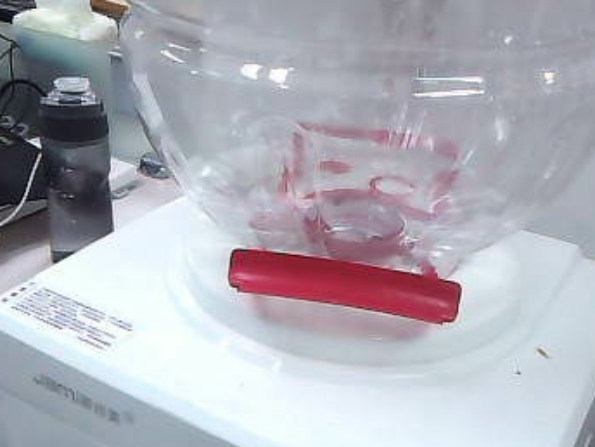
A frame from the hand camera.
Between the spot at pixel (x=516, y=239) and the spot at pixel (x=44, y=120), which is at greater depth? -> the spot at pixel (x=44, y=120)
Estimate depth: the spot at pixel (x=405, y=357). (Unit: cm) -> 38.8cm
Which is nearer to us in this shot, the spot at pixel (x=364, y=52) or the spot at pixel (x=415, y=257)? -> the spot at pixel (x=364, y=52)
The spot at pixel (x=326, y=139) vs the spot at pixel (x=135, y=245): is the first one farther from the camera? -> no
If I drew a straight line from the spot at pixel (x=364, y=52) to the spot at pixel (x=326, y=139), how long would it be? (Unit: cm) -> 4.1cm
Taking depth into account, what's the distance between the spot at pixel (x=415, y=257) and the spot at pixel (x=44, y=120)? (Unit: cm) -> 54.5cm
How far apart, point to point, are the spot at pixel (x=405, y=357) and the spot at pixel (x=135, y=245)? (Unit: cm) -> 19.2cm
